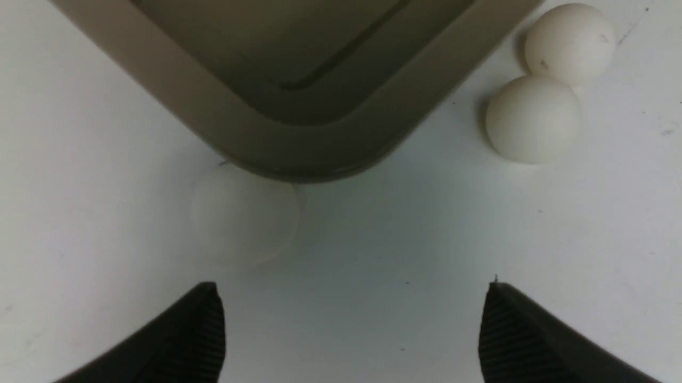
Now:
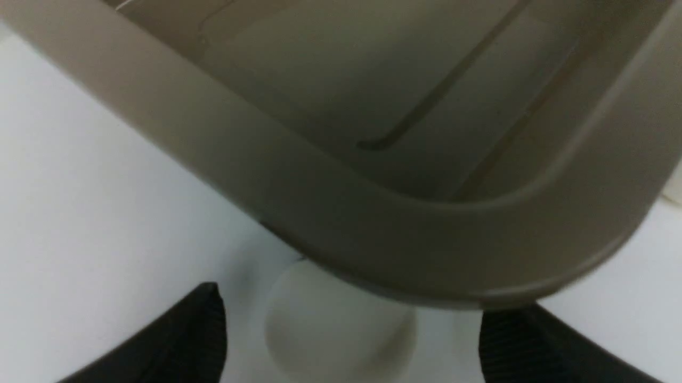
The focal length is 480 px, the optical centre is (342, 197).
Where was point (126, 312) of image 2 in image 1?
[80, 199]
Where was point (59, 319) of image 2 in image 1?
[26, 199]
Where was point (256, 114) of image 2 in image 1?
[183, 62]
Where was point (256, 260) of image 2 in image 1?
[185, 170]
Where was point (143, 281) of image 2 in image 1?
[94, 177]
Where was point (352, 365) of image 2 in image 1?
[249, 247]
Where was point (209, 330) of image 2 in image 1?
on the gripper
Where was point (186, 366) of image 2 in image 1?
on the gripper
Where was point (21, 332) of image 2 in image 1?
out of view
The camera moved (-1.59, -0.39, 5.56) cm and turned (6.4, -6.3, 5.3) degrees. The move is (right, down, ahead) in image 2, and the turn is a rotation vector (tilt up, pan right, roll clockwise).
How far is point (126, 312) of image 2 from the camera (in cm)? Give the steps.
In image 1: (80, 199)
Lens distortion: small
Without the rotation = (80, 199) rotated by (-6.4, 6.3, -5.3) degrees = (146, 272)
Disparity in y = 272 - 312 = -40 px
Pixels from centre = 272 - 197 = 75 px
Depth = (focal length * move down - pixels from centre * move ahead) / disparity = (480 * (-0.39) - 75 * 5.56) / (-40) = (-187.2 - 417) / (-40) = -604.2 / (-40) = 15.1 cm
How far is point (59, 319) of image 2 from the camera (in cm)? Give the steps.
In image 1: (26, 199)
Lens distortion: small
Without the rotation = (26, 199) rotated by (-6.4, 6.3, -5.3) degrees = (98, 276)
Disparity in y = 276 - 319 = -43 px
Pixels from centre = 276 - 197 = 79 px
Depth = (focal length * move down - pixels from centre * move ahead) / disparity = (480 * (-0.39) - 79 * 5.56) / (-43) = (-187.2 - 439.24) / (-43) = -626.44 / (-43) = 14.6 cm
